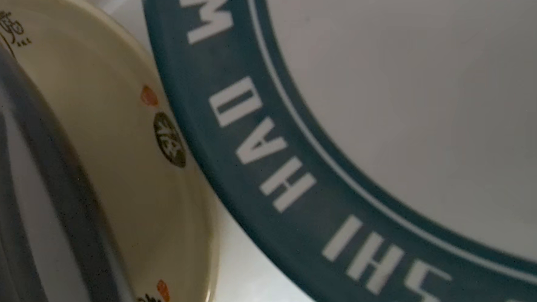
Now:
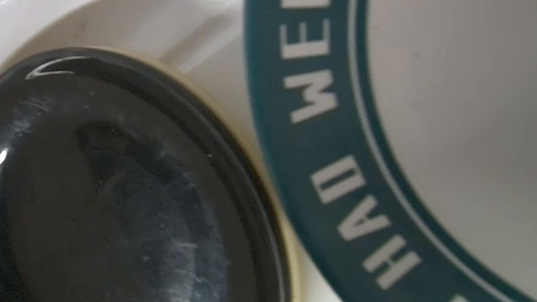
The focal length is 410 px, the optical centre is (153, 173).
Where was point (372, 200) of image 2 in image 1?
[269, 122]
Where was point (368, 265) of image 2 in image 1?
[266, 189]
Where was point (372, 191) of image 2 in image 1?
[269, 113]
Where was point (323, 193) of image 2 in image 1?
[221, 116]
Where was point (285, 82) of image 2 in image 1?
[180, 0]
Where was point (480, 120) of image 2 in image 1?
[368, 32]
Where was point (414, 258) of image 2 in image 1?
[310, 180]
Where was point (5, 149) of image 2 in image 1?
moved
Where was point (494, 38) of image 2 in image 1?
out of view
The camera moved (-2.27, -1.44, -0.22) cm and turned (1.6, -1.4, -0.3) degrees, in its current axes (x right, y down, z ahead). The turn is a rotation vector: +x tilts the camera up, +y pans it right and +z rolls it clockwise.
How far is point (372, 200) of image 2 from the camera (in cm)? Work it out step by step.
Match in image 1: (269, 122)
Lens distortion: small
Corrected for the turn = (269, 122) rotated by (-1.6, 1.4, 0.3) degrees = (280, 134)
Disparity in x = 280 - 372 = -92 px
Pixels from centre = 280 - 153 = 127 px
Depth = (focal length * move right - pixels from centre * move ahead) / disparity = (410 * (-2.27) - 127 * (-0.22)) / (-92) = (-930.7 - (-27.94)) / (-92) = -902.76 / (-92) = 9.8 cm
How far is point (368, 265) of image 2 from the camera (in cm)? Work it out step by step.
Match in image 1: (266, 189)
Lens distortion: small, but non-square pixels can throw off triangulation
Depth by eye ~ 9.8 cm
